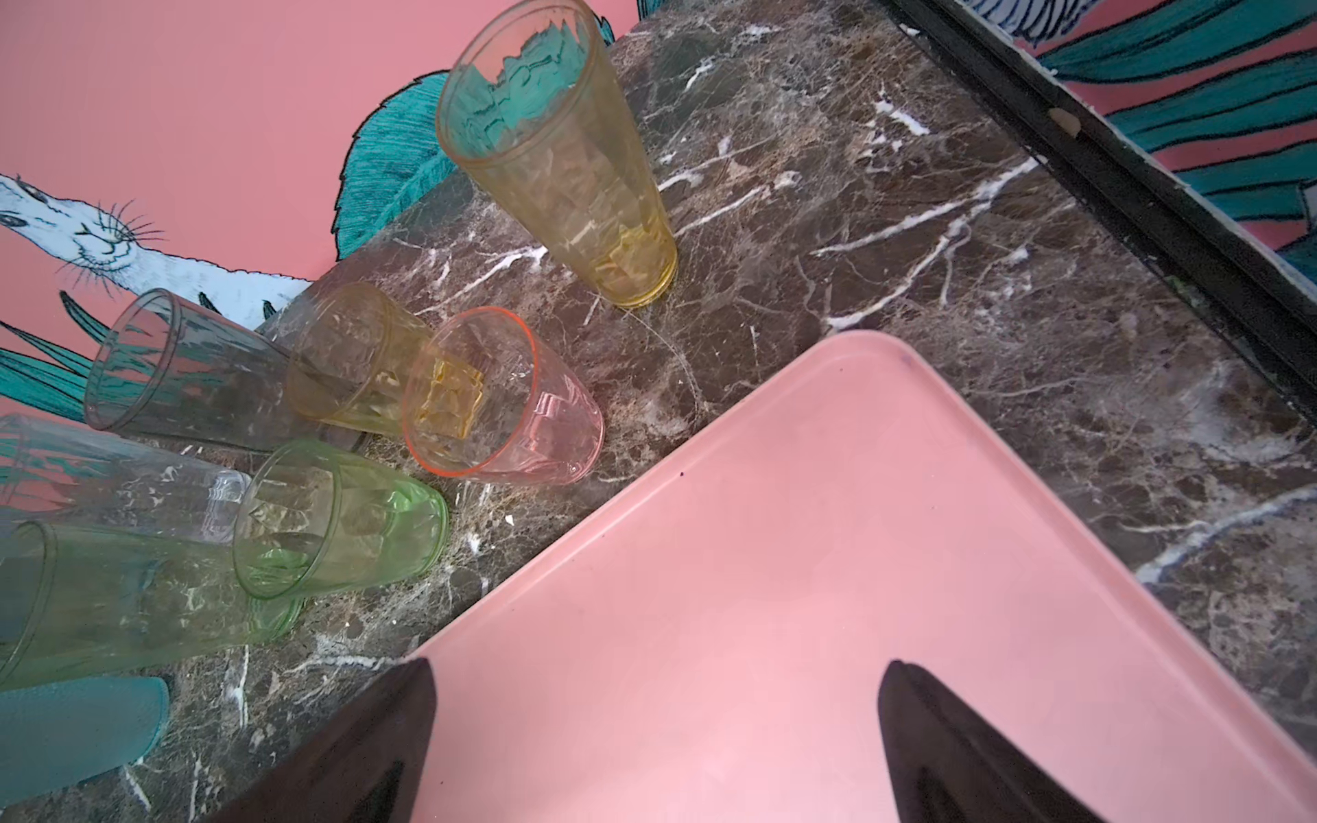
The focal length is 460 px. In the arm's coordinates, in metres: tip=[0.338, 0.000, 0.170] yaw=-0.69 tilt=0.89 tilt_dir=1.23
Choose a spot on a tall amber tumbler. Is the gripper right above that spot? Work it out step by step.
Tall amber tumbler: pixel (597, 198)
Spot straight below the gripper: (773, 638)
Gap right in the image ≈ -0.051 m
Gap up in the image ≈ 0.191 m
Image right, in the arm's axes = (cos(yaw), sin(yaw)) = (cos(-0.69), sin(-0.69)) = (0.771, -0.637)
Image up, in the arm's axes = (-sin(yaw), cos(yaw)) = (0.637, 0.771)
Move = gap right × image right + gap up × image up = -0.051 × (0.771, -0.637) + 0.191 × (0.637, 0.771) = (0.082, 0.180) m
Target = tip + move = (0.338, 0.000) + (0.082, 0.180) = (0.420, 0.180) m
Length of the move = √(0.082² + 0.180²) = 0.198 m
Lined up (within 0.02 m)? 0.198 ≥ 0.02, so no
